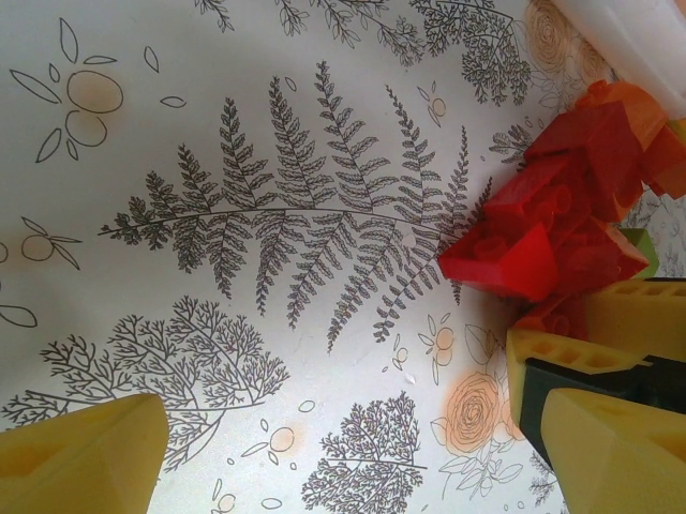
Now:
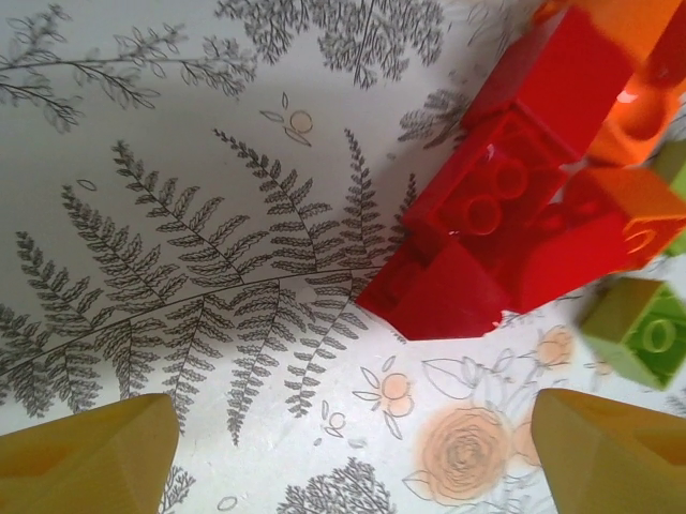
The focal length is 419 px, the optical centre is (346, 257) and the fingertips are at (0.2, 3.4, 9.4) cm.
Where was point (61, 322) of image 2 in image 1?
[233, 191]
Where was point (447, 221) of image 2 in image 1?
[528, 212]
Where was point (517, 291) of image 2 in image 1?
[563, 276]
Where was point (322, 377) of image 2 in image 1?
[402, 313]
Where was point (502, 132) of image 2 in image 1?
[566, 165]
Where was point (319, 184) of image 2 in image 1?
[438, 158]
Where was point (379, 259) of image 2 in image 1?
[459, 232]
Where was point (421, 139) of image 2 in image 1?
[501, 154]
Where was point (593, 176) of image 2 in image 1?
[594, 221]
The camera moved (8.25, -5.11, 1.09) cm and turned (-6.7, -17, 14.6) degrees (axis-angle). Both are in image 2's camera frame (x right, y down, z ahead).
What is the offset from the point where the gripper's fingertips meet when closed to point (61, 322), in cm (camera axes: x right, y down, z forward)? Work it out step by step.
Same point in image 1: (233, 191)
Lens distortion: small
With the camera's turn undone = (233, 191) rotated by (6.7, 17, -14.6) degrees = (339, 158)
Parallax in x = 339 - 61 = 278 px
Pixels from centre = 339 - 346 = -7 px
Depth = (focal length × move right - pixels from centre × move ahead) / parallax = (419 × 8.25 - (-7) × 1.09) / 278 = (3456.75 - (-7.63)) / 278 = 3464.38 / 278 = 12.5 cm
Right of the camera = (x - centre x) × depth / focal length = (61 - 346) × 12.5 / 419 = -8.5 cm
Down from the camera = (y - centre y) × depth / focal length = (322 - 257) × 12.5 / 419 = 1.9 cm
Offset = (right, down, depth) - fingertips = (-8.5, 1.9, 12.5) - (0.2, 3.4, 9.4) = (-8.7, -1.5, 3.1) cm
Between the fingers? no
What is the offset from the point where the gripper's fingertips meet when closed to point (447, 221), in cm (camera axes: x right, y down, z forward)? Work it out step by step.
Same point in image 1: (528, 212)
Lens distortion: small
With the camera's turn undone = (528, 212) rotated by (6.7, 17, -14.6) degrees = (681, 74)
Parallax in x = 681 - 447 = 234 px
Pixels from centre = 681 - 346 = 335 px
Depth = (focal length × move right - pixels from centre × move ahead) / parallax = (419 × 8.25 - 335 × 1.09) / 234 = (3456.75 - 365.15) / 234 = 3091.6 / 234 = 13.2 cm
Right of the camera = (x - centre x) × depth / focal length = (447 - 346) × 13.2 / 419 = 3.2 cm
Down from the camera = (y - centre y) × depth / focal length = (221 - 257) × 13.2 / 419 = -1.1 cm
Offset = (right, down, depth) - fingertips = (3.2, -1.1, 13.2) - (0.2, 3.4, 9.4) = (3.0, -4.5, 3.8) cm
Between the fingers? no
